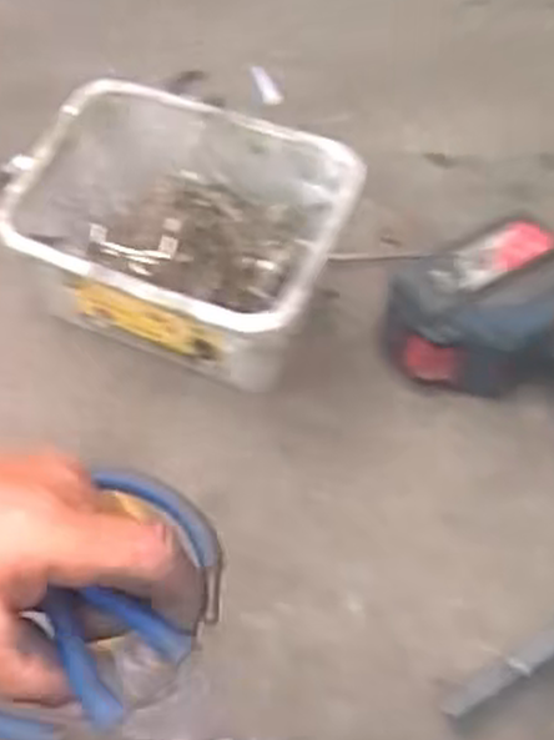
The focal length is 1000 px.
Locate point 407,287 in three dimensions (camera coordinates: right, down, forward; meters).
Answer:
(0.076, -0.049, 0.600)

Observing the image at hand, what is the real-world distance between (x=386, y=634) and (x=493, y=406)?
17.0cm

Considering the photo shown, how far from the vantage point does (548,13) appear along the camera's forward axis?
0.904 metres

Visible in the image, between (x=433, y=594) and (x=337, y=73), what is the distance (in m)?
0.499

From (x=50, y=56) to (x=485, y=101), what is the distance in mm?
370

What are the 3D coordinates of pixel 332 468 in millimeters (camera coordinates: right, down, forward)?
(31, 57, 595)

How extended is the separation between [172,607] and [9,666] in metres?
0.058

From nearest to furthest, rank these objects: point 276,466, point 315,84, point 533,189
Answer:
point 276,466 → point 533,189 → point 315,84

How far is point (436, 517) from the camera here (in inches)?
23.08

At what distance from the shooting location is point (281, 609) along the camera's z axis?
538 millimetres

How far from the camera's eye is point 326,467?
1.951 feet

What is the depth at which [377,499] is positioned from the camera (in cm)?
58.7

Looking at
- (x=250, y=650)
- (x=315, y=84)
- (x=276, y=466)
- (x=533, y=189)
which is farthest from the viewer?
(x=315, y=84)

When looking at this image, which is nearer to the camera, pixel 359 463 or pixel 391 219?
pixel 359 463

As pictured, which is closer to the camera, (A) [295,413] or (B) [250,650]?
(B) [250,650]

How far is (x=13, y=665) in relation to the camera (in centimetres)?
32.5

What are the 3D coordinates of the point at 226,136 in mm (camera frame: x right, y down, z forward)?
(-31, -144, 610)

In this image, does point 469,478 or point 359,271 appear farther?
point 359,271

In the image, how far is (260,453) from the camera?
59.4 centimetres

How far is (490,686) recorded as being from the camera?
508 millimetres

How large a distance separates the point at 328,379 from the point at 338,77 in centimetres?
35.4

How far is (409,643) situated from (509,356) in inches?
6.96

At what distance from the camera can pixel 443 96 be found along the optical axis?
0.847 metres
